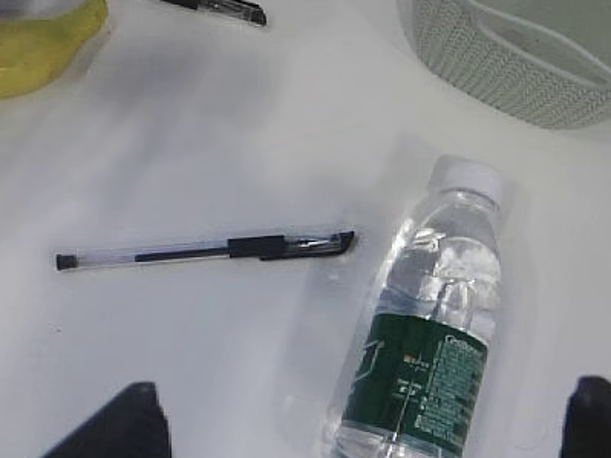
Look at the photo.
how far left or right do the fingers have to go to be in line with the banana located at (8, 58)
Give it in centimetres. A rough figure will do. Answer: 17 cm left
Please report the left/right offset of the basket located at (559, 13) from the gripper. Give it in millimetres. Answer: 134 mm right
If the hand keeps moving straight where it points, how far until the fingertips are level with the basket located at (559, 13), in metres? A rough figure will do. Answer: 0.40 m
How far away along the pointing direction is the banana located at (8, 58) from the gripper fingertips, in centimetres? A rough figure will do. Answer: 28 cm
